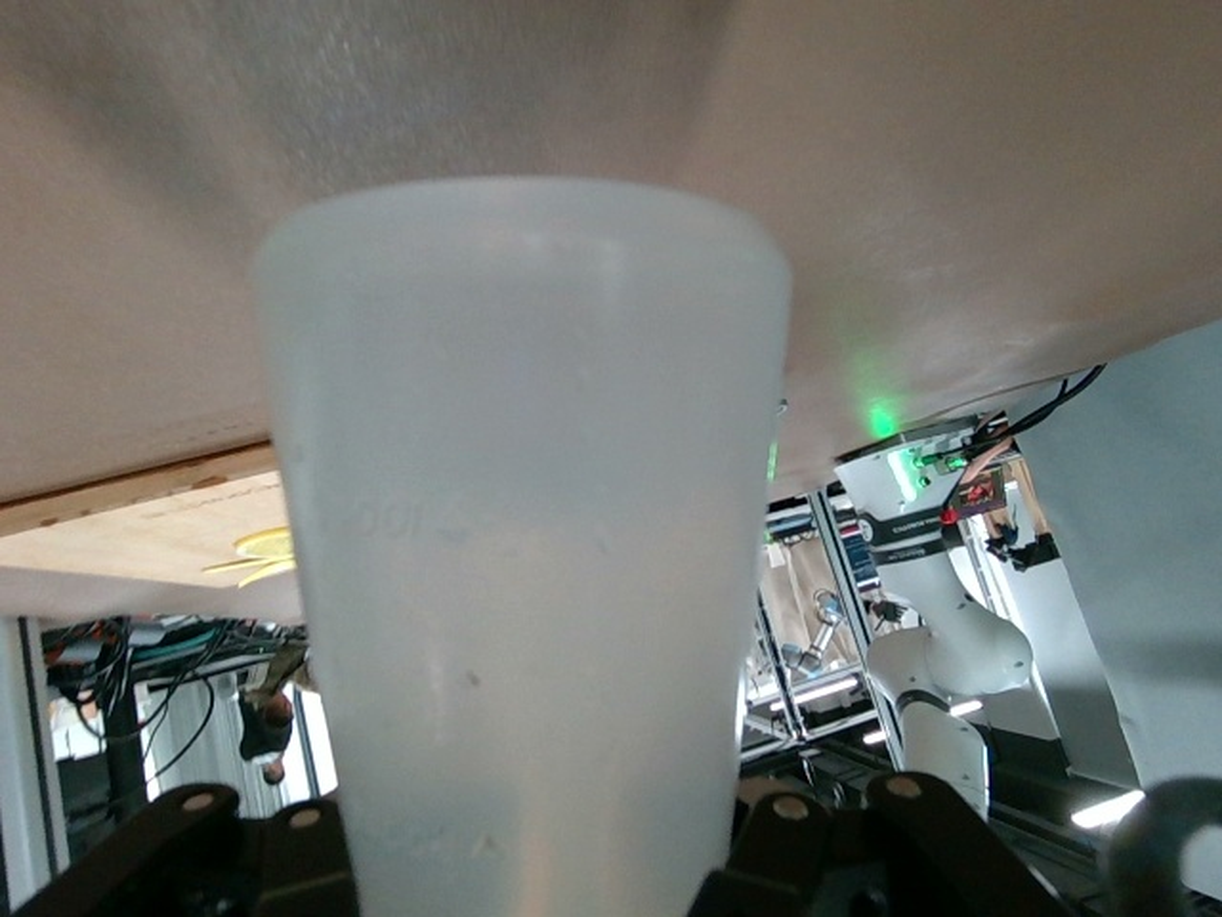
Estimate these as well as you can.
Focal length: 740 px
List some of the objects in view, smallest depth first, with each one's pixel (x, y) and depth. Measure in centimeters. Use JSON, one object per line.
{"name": "wooden board", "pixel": [170, 539], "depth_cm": 43.7}
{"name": "yellow plastic object", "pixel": [268, 551], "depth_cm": 52.5}

